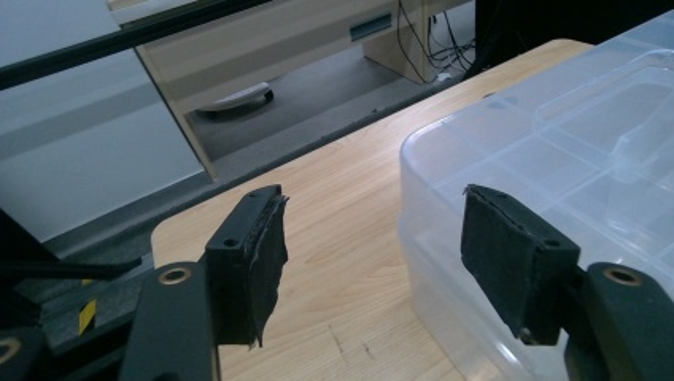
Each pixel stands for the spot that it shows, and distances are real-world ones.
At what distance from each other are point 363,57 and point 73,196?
65.62 inches

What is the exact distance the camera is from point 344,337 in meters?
0.32

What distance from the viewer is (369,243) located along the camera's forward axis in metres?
0.39

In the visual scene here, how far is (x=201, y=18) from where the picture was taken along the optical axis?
0.90 m

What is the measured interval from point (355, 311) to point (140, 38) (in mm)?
881

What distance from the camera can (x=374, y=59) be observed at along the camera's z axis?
2.07 m

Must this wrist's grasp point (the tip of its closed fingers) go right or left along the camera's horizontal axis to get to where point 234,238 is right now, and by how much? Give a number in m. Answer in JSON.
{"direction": "left", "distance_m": 0.032}

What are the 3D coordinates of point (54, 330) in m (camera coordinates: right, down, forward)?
(-0.905, 0.452, 1.096)

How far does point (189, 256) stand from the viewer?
16.57 inches

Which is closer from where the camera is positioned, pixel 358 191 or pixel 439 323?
pixel 439 323

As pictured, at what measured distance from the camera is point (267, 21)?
1.30 metres

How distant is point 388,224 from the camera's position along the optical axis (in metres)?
0.40

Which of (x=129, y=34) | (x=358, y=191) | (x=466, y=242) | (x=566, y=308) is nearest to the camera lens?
(x=566, y=308)

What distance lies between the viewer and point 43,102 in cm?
108.2

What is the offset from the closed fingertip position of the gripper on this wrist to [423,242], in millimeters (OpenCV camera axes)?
(49, 28, 123)

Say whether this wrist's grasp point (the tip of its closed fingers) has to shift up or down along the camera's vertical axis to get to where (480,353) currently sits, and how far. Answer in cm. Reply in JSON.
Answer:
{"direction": "down", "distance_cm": 10.1}

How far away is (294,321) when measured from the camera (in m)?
0.34

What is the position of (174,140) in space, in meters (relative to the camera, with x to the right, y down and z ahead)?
(-0.640, -0.194, 1.345)

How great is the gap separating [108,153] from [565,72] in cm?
142.1

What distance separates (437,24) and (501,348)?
2.04 m

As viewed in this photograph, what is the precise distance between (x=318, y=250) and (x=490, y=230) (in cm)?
31.9

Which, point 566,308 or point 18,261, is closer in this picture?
point 566,308

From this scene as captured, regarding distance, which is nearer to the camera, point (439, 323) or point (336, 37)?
point (439, 323)

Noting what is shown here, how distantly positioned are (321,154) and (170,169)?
109.8cm

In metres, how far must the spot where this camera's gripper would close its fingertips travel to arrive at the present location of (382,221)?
0.30

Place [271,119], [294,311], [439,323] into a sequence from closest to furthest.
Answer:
[439,323] < [294,311] < [271,119]

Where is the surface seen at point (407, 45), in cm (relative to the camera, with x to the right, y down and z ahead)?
(35.0, -72.3, 171.6)
